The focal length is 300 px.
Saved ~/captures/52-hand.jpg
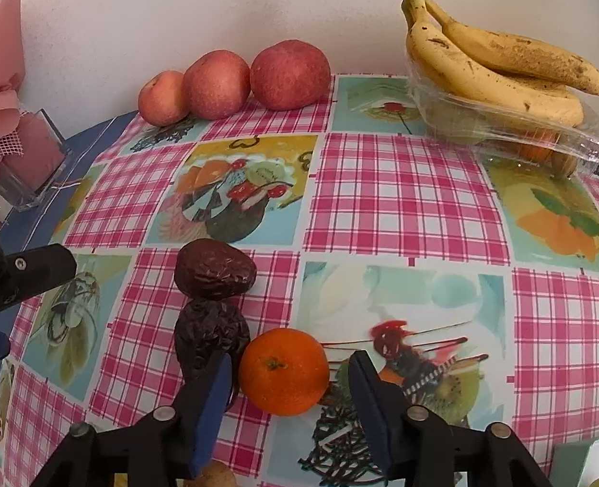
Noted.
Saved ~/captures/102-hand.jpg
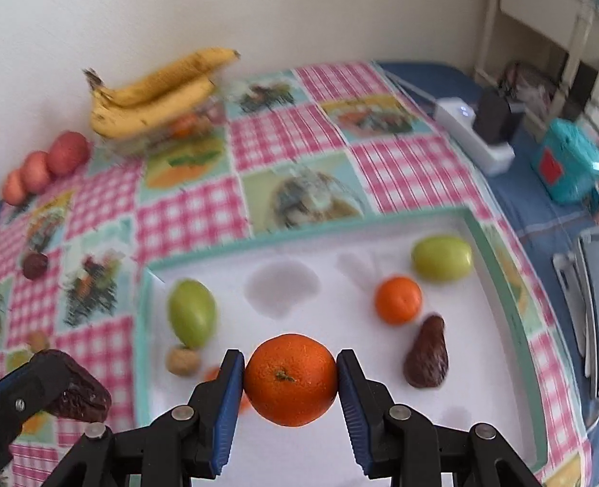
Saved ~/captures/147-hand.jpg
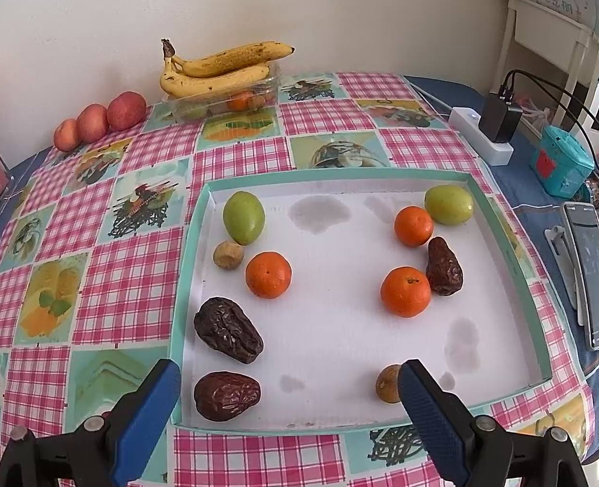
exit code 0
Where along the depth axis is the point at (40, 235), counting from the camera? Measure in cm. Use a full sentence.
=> The point at (40, 235) is at a depth of 31.5cm.
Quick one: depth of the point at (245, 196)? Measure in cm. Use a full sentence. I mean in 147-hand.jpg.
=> The point at (245, 196) has a depth from the camera of 26.3cm.
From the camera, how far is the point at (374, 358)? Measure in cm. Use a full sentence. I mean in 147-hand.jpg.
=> The depth of the point at (374, 358) is 20.3cm.
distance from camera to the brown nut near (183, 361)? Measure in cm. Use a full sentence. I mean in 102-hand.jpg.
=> The brown nut near (183, 361) has a depth from the camera of 19.0cm.
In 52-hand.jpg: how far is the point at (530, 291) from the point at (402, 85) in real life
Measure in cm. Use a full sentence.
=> The estimated distance from the point at (530, 291) to the point at (402, 85) is 24.8cm.
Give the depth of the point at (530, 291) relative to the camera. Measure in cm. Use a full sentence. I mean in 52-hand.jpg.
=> The point at (530, 291) lies at roughly 12.8cm from the camera.
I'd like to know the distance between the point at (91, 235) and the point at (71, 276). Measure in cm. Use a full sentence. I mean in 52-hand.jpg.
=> Taking depth into account, the point at (91, 235) and the point at (71, 276) are 15.3cm apart.
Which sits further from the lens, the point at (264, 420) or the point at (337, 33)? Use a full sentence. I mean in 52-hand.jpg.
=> Between the point at (264, 420) and the point at (337, 33), the one that lies farther from the camera is the point at (337, 33).
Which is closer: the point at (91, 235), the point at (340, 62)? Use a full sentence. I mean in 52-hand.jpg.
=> Looking at the point at (91, 235) and the point at (340, 62), what sits nearer the lens is the point at (91, 235).
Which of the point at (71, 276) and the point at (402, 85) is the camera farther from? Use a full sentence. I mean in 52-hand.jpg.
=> Between the point at (71, 276) and the point at (402, 85), the greater distance from the camera belongs to the point at (402, 85).
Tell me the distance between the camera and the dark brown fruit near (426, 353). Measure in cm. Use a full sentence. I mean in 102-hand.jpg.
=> The z-distance from the camera to the dark brown fruit near (426, 353) is 17.4cm.
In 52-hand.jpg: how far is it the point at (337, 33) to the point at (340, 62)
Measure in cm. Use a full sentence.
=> The estimated distance from the point at (340, 62) to the point at (337, 33) is 3.9cm.
